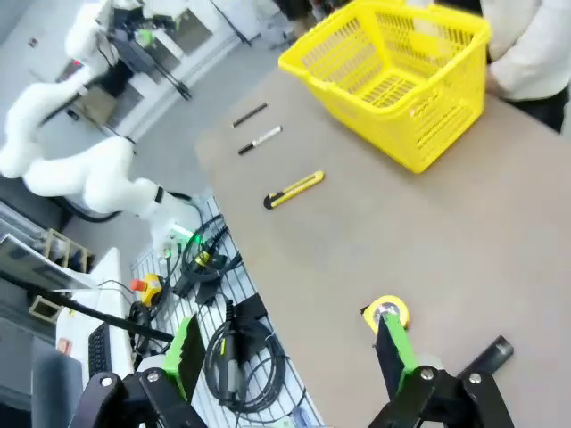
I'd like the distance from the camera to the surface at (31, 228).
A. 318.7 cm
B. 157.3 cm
A.
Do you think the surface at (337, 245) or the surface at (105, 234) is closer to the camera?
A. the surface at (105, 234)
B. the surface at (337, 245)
B.
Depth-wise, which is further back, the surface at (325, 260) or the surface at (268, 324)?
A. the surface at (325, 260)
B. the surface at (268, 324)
B.
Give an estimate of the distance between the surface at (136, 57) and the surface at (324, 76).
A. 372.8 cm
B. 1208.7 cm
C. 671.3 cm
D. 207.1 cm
A.
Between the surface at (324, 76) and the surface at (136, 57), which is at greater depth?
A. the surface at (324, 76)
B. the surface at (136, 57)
B.
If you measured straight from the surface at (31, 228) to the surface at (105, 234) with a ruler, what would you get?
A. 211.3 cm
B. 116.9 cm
B.
